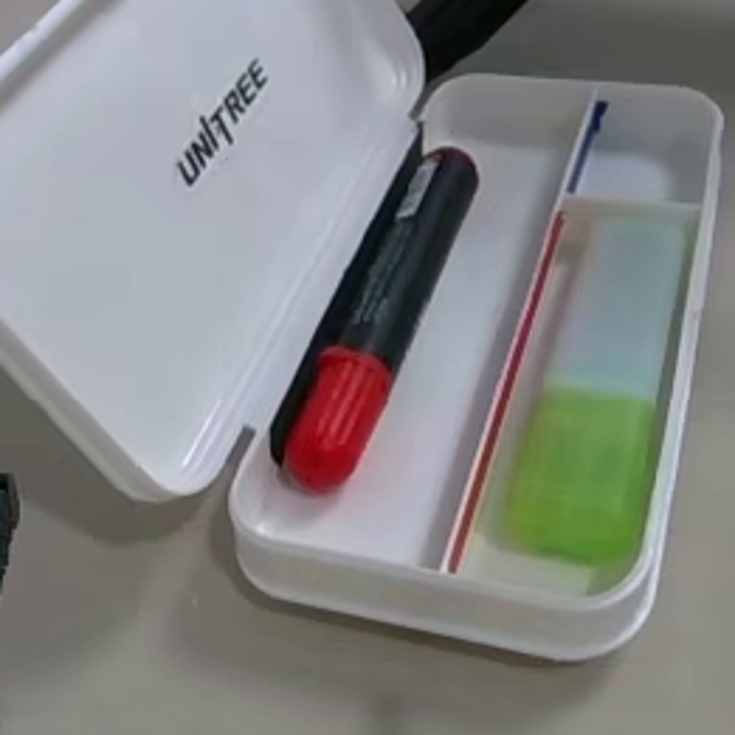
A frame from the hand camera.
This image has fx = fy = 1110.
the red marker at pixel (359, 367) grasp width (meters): 0.017
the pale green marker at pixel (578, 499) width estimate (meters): 0.024
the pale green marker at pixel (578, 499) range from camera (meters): 0.224
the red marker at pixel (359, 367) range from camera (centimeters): 25.1
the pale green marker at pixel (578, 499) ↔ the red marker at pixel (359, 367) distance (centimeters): 5.8
